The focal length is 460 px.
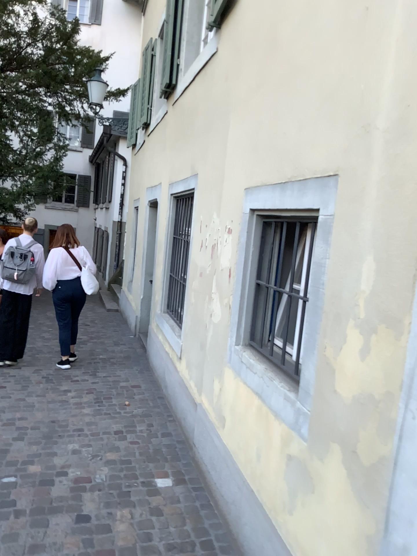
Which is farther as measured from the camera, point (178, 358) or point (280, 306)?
point (178, 358)

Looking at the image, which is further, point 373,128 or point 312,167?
point 312,167

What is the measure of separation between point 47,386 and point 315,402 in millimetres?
3577

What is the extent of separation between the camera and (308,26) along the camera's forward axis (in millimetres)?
1969

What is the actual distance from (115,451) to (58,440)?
458 mm

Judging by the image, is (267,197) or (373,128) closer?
(373,128)

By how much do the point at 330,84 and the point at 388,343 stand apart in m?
1.03

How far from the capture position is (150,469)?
121 inches

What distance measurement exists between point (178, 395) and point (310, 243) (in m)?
2.35

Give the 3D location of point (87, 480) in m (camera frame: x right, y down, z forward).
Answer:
(-0.76, 1.31, 2.88)

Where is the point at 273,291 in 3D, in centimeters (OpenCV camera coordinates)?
(35, 10, 244)

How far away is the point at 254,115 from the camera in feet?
8.52

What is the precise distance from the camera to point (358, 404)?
56.6 inches

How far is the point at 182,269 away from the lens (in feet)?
14.9

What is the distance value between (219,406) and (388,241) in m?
1.82

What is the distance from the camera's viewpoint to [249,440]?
231cm

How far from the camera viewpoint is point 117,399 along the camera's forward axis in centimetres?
435

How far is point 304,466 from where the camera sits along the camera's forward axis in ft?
5.77

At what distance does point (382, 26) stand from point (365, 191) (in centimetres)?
51

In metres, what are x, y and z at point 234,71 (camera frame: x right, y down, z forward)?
(0.18, -1.32, 3.03)

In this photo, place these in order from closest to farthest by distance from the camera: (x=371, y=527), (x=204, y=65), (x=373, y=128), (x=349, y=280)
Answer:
(x=371, y=527) → (x=373, y=128) → (x=349, y=280) → (x=204, y=65)

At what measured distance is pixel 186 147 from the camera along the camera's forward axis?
4.43 metres

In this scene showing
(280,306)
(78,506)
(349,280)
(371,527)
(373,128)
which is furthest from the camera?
(78,506)
